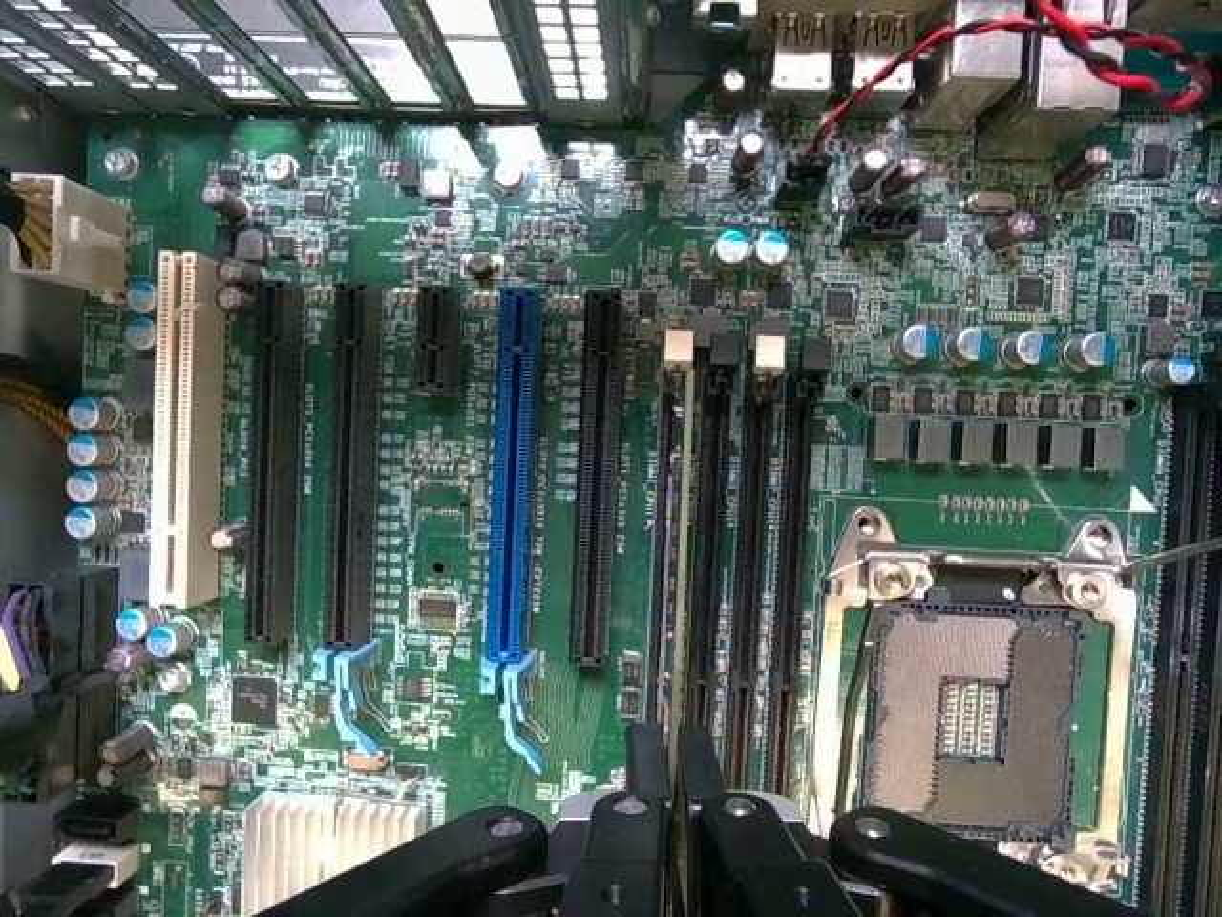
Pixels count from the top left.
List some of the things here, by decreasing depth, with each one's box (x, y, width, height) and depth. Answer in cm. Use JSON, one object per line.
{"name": "silver heatsink", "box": [241, 791, 185, 126], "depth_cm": 18.9}
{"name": "black expansion slot", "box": [645, 380, 33, 342], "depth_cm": 18.8}
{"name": "black expansion slot", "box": [764, 376, 55, 419], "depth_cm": 18.5}
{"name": "black expansion slot", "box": [724, 380, 51, 407], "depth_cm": 18.5}
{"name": "black expansion slot", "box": [1138, 388, 84, 529], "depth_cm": 18.4}
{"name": "black expansion slot", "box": [323, 283, 59, 365], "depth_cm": 18.4}
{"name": "green motherboard", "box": [88, 115, 1134, 802], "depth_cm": 18.3}
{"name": "black expansion slot", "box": [244, 281, 60, 365], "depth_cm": 18.3}
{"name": "black expansion slot", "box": [571, 290, 53, 379], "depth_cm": 18.3}
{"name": "black expansion slot", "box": [414, 285, 48, 112], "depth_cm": 18.2}
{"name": "blue expansion slot", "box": [479, 288, 65, 486], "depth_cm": 18.2}
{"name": "white expansion slot", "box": [149, 250, 76, 359], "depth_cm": 17.8}
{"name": "black expansion slot", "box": [685, 365, 48, 363], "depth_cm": 17.6}
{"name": "white power connector", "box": [10, 172, 120, 130], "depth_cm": 17.5}

